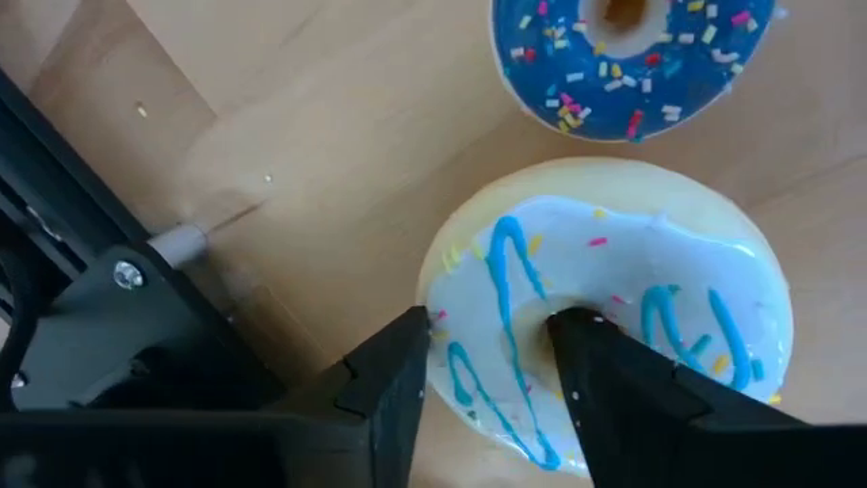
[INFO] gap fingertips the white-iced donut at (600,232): 3.8 cm
